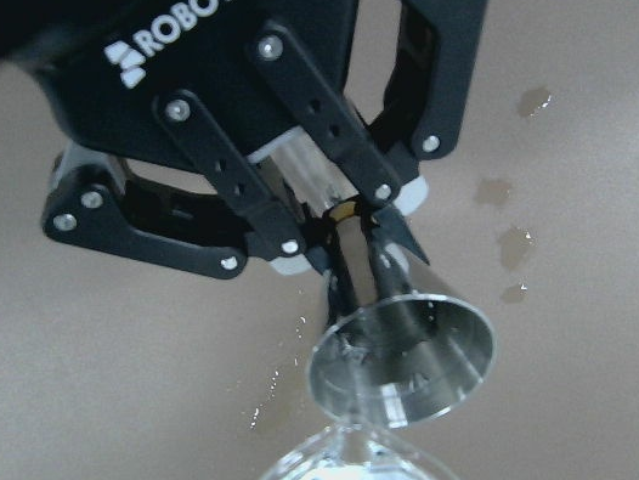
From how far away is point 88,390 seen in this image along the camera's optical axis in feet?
1.193

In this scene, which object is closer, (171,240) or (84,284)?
(171,240)

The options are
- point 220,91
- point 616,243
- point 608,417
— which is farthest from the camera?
point 608,417

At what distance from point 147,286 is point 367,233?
8.53 inches

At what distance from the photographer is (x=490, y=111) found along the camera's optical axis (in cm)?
30.9

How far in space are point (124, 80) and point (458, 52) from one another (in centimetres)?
7.9

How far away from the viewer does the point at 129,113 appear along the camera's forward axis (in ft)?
0.429

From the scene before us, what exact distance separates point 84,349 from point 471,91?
28.2cm

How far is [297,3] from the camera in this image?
0.123 metres

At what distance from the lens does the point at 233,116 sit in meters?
0.137

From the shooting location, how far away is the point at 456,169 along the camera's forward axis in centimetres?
31.8

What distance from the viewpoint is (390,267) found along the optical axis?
5.70 inches

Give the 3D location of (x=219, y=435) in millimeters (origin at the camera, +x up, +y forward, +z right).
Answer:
(-129, 368, -66)

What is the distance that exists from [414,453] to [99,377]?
21.0 cm

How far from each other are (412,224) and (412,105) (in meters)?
0.177

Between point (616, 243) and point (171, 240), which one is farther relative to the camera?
point (616, 243)

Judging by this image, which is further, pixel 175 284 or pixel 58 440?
pixel 58 440

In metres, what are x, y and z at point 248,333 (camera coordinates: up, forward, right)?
(-0.058, 0.349, -0.044)

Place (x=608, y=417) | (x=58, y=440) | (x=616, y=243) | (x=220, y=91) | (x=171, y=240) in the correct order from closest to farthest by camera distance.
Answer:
1. (x=220, y=91)
2. (x=171, y=240)
3. (x=616, y=243)
4. (x=608, y=417)
5. (x=58, y=440)

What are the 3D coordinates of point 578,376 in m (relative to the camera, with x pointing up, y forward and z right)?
(-0.082, 0.346, 0.157)

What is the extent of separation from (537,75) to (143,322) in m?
0.270

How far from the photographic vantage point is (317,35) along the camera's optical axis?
0.128 metres

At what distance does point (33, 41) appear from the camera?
0.114 m
